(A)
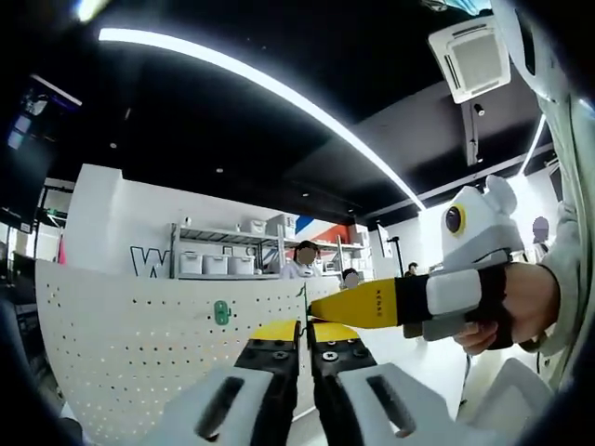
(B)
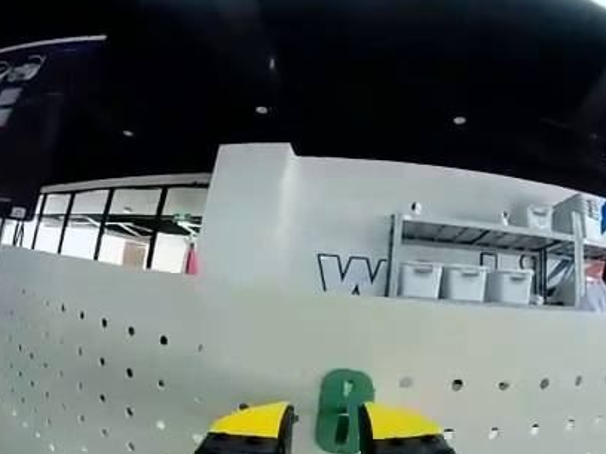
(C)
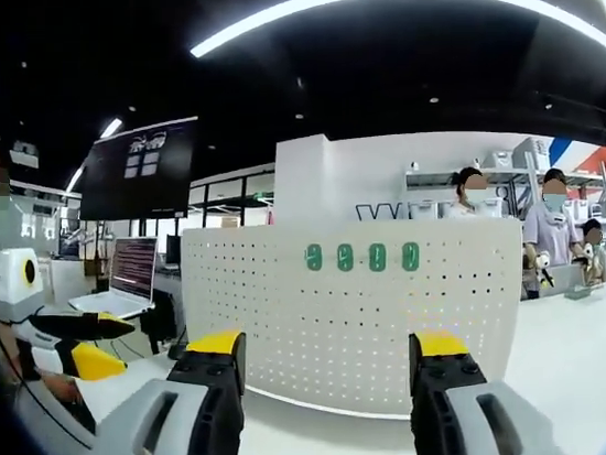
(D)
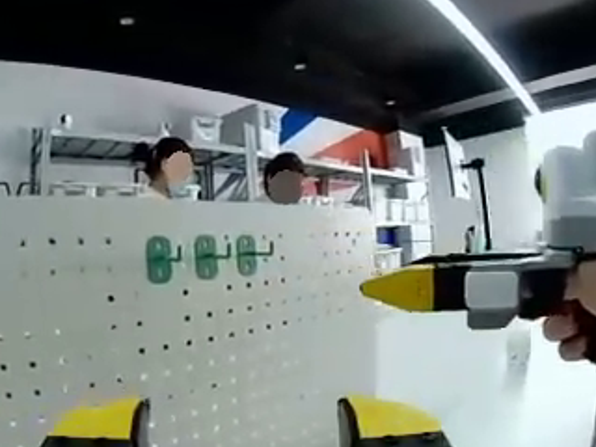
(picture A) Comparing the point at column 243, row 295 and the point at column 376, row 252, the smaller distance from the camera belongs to the point at column 243, row 295.
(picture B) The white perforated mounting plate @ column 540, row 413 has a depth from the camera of 0.10 meters.
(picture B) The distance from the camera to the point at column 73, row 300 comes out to 0.17 meters.
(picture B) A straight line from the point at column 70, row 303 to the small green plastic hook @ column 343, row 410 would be 0.19 meters long.
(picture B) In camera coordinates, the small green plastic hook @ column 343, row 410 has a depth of 0.12 meters.
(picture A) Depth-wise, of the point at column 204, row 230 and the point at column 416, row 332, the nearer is the point at column 416, row 332.
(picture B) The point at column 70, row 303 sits 0.17 meters from the camera.
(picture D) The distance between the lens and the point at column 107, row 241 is 0.31 meters.
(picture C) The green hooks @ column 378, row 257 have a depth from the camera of 0.34 meters.
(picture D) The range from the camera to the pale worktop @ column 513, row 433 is 0.49 meters.
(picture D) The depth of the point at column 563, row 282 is 0.19 meters.
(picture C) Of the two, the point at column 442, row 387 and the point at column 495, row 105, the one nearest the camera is the point at column 442, row 387.
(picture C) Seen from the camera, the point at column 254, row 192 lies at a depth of 4.15 meters.
